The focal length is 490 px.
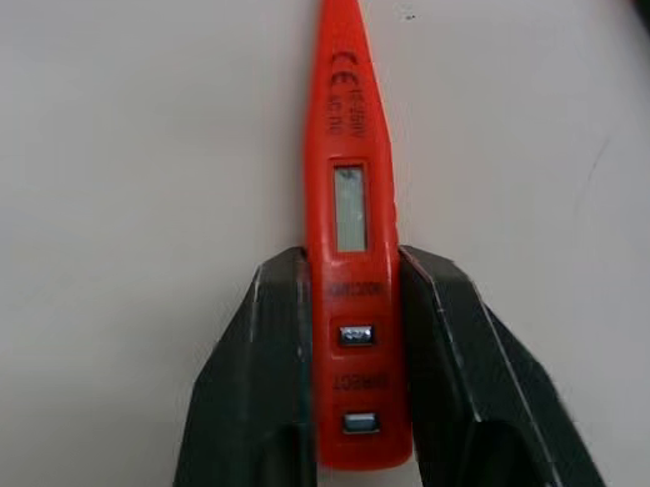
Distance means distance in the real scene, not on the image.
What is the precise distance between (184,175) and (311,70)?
3.7 cm

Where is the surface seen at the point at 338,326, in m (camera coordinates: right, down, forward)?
(0.002, 0.014, 0.084)

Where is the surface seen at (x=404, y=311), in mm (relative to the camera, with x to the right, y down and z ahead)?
(14, 12, 82)

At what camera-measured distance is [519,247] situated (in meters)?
0.105

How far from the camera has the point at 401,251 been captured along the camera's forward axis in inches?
3.55

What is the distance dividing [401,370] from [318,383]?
0.014m

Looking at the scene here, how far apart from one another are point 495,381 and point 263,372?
0.097 ft

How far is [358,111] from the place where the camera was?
98mm

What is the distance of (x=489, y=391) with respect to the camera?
0.060 m

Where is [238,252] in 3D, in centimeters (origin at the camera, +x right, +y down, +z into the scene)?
(-1.8, 0.2, 10.2)

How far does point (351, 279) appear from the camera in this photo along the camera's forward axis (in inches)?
3.38

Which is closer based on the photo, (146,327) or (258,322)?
(258,322)

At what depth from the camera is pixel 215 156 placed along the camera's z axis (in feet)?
0.351

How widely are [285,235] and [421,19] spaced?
60mm

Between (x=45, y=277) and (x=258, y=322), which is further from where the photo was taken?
(x=45, y=277)

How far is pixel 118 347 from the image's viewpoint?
0.100 metres

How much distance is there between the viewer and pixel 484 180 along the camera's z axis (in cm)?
10.7

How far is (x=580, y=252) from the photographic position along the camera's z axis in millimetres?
108

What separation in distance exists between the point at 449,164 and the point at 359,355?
48 mm

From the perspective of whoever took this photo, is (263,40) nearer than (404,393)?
No
